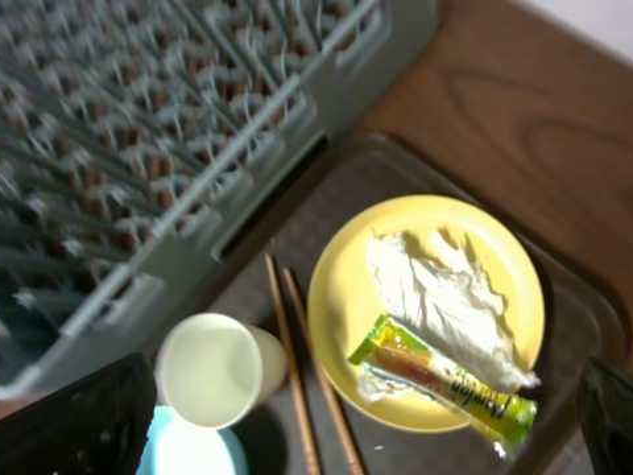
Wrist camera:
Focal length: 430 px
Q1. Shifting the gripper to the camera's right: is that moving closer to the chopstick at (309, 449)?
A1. No.

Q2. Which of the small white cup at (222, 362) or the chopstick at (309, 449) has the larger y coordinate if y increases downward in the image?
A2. The chopstick.

